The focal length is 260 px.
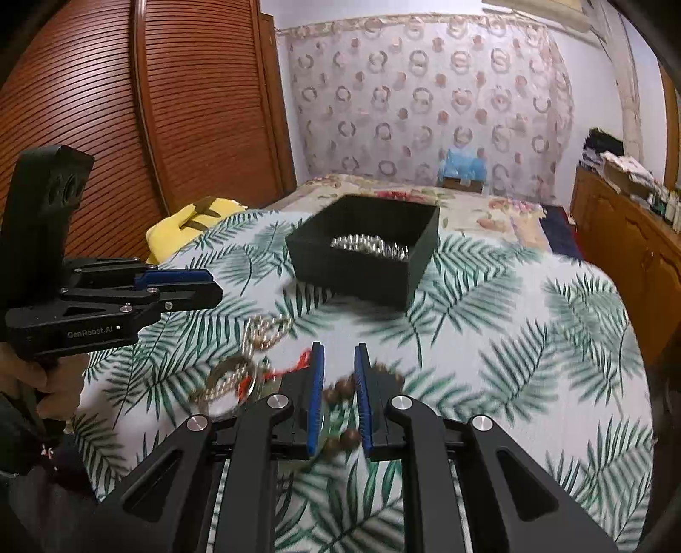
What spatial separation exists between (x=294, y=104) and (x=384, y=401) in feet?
8.310

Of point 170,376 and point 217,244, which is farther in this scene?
point 217,244

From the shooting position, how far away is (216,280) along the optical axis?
0.315m

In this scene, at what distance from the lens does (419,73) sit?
55.93 inches

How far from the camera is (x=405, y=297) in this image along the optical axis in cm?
22.4

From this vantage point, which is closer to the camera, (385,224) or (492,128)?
(385,224)

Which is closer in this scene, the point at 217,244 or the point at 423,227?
the point at 423,227

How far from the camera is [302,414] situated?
0.247ft

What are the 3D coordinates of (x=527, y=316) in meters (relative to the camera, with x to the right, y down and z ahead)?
(0.182, 0.028, 0.205)

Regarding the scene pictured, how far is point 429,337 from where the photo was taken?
0.683ft

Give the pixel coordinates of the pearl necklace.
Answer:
(264,332)

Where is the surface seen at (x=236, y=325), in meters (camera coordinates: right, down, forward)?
(-0.103, 0.038, 0.247)

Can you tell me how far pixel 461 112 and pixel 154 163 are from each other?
6.506 ft

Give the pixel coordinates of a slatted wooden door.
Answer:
[127,106]

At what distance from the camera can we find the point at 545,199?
4.956 ft

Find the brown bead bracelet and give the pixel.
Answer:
(344,387)

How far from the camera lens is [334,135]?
200.4 cm

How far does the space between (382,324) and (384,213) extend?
0.155 meters

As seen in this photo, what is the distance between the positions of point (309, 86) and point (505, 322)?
2.396m

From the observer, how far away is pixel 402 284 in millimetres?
216
